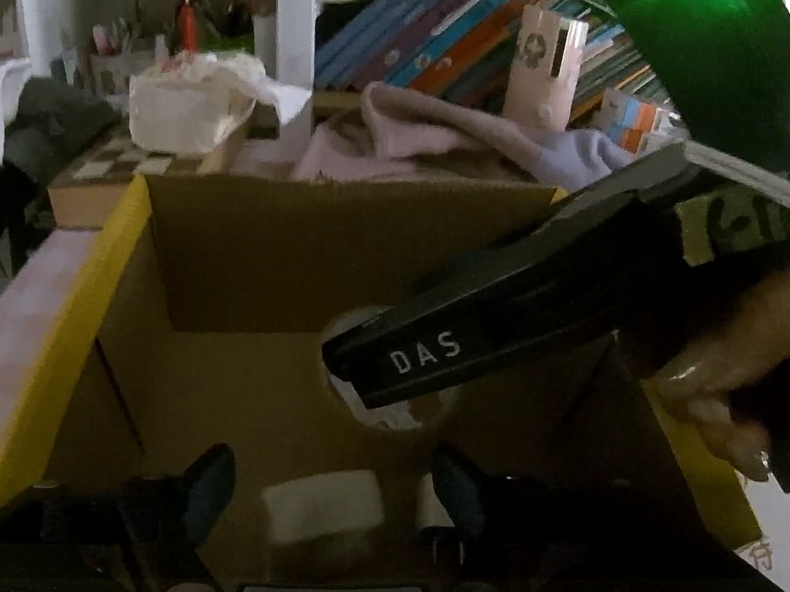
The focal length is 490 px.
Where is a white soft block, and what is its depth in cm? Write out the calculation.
Location: (324, 504)
Endpoints: (268, 515), (380, 496)
Size in the image = sqrt((380 - 268)^2 + (515 - 496)^2) = 114 px
Real size: about 5.8 cm
Distance from the camera = focal length * real size / size in the image = 490 * 5.8 / 114 = 24.9 cm
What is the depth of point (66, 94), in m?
0.48
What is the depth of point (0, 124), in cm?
42.1
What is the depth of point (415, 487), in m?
0.24
